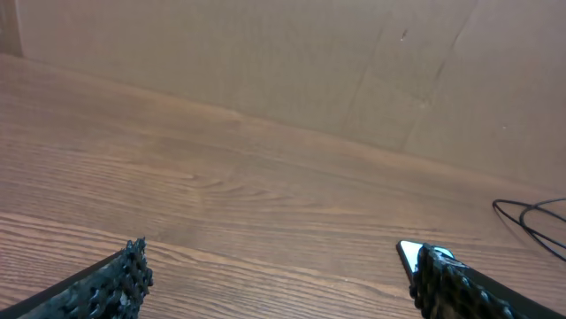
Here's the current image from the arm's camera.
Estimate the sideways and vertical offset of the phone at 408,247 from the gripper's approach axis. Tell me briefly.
It's 15.9 cm right and 18.8 cm down.
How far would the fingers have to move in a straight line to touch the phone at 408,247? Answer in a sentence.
The straight-line distance between the gripper tips and the phone at 408,247 is 32.2 cm.
